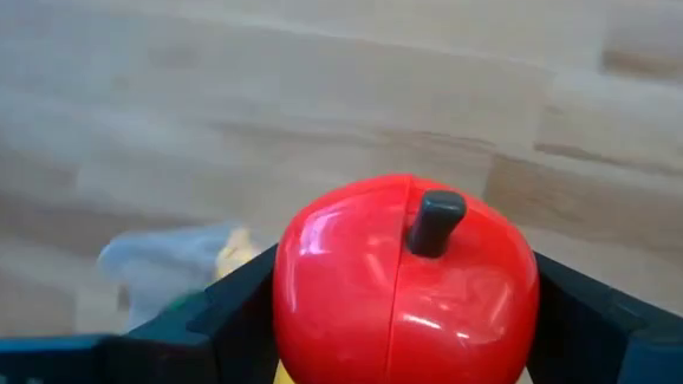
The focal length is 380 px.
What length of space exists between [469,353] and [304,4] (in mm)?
234

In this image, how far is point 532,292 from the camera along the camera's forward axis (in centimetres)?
7.5

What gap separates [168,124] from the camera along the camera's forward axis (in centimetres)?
28.0

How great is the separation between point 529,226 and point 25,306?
0.409 m

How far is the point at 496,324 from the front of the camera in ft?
0.227

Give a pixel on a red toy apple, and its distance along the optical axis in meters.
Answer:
(403, 287), 0.071 meters

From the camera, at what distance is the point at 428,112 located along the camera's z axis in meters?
0.229

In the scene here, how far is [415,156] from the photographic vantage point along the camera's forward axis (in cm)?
23.4

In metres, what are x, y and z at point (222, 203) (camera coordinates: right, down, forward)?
(-0.083, 0.008, 0.275)

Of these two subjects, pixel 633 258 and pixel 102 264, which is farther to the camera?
pixel 102 264

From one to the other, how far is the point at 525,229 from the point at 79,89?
332 mm

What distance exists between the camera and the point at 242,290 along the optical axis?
76 mm

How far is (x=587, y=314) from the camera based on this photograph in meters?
0.066

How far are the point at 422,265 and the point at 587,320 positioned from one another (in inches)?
1.20

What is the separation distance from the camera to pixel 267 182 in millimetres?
263

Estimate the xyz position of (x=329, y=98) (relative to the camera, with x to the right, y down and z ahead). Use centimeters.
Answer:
(-0.7, -5.9, 24.5)

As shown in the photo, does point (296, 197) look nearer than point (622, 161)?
No

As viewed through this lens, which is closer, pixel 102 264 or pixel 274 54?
pixel 274 54
